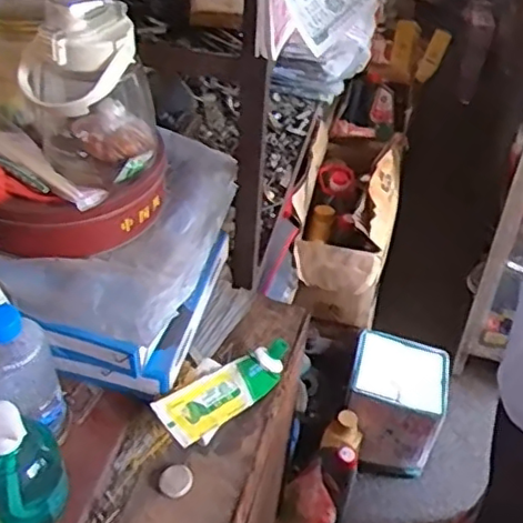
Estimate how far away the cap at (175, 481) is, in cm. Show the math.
Endpoints: (157, 481), (193, 481)
Actual size ≈ 3.7 cm
Apparent size = 193 - 157 = 36 px
Focal length ≈ 660 px
Depth = focal length * actual size / apparent size = 660 * 3.7 / 36 = 67.8 cm
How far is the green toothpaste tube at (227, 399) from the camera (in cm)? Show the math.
Endpoints: (156, 416), (289, 346)
Actual size ≈ 16.8 cm
Apparent size = sqrt((289 - 156)^2 + (416 - 346)^2) = 150 px
Depth = focal length * actual size / apparent size = 660 * 16.8 / 150 = 73.9 cm
